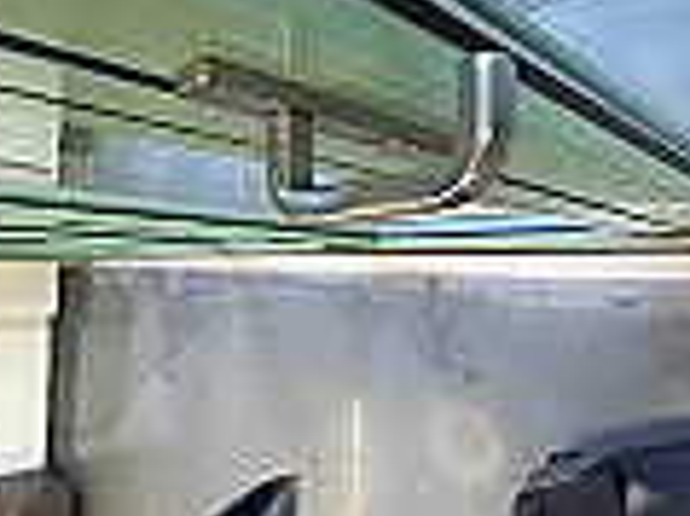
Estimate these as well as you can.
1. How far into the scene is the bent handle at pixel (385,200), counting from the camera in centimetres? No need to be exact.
~21 centimeters
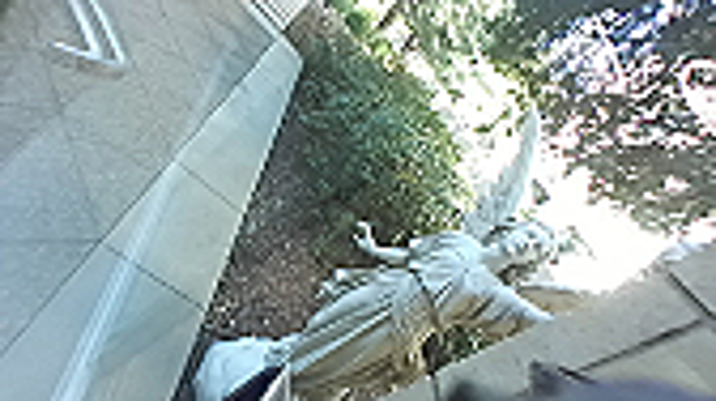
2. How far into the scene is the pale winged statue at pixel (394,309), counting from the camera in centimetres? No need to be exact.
~111 centimeters
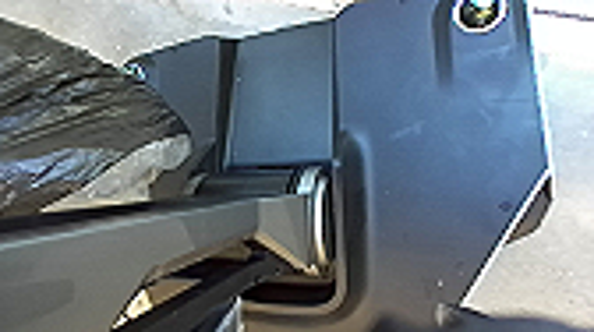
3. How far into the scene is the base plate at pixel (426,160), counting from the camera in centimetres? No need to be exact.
~38 centimeters
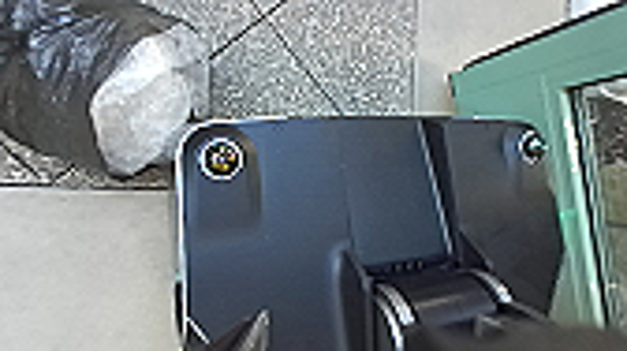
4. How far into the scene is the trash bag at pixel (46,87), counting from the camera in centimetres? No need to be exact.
~47 centimeters
